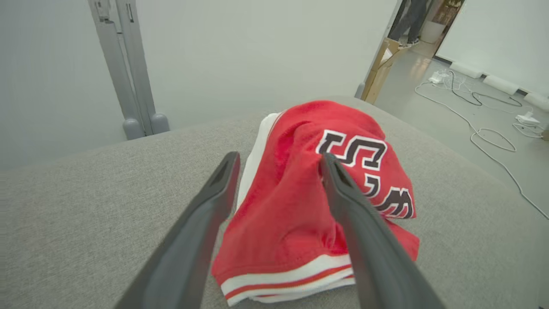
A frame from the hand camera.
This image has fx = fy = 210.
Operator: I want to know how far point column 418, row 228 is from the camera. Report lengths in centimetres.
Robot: 25.4 cm
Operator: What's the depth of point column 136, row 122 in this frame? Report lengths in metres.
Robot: 0.542 m
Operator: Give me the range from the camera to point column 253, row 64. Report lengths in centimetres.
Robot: 64.8 cm
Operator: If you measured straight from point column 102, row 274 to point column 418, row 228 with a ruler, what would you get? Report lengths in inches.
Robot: 13.0 in
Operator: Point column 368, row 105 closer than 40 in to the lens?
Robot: yes
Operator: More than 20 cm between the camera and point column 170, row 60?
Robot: yes
